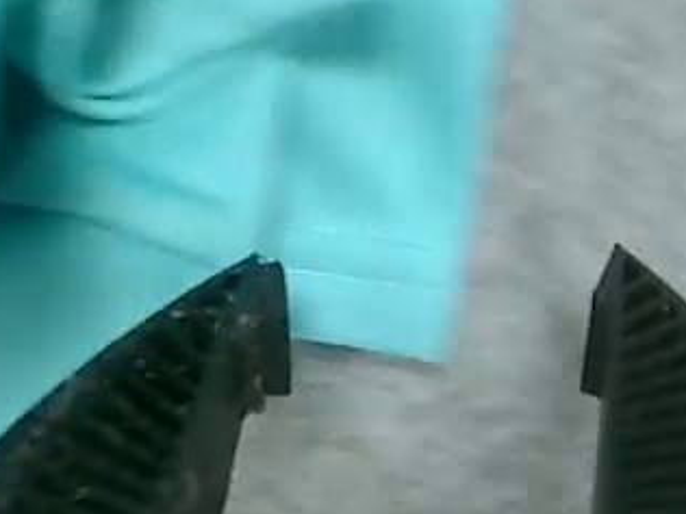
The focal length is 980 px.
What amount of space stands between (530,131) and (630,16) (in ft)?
0.073

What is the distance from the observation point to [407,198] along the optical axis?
0.452ft

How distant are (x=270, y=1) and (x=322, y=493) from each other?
0.084m

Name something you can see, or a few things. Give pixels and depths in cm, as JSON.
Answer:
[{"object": "teal shirt", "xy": [200, 22], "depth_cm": 13.1}]

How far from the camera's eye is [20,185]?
0.142m

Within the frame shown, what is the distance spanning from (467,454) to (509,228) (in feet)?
0.128

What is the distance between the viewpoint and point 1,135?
5.50 inches

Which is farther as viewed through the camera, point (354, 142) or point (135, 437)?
point (354, 142)

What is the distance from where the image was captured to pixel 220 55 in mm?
132

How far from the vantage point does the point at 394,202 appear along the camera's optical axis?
0.452 feet

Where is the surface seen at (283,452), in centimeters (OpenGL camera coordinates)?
(-1.0, -3.2, -16.8)

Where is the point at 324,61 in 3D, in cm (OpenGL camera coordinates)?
(-0.3, 2.7, -13.3)

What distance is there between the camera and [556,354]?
0.161m

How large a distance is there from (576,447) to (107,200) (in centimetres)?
8.5

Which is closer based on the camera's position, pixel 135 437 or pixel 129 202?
pixel 135 437

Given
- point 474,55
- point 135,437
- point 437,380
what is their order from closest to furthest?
point 135,437
point 474,55
point 437,380

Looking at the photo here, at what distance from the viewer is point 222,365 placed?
11.1 centimetres

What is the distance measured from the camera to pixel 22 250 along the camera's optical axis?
142mm
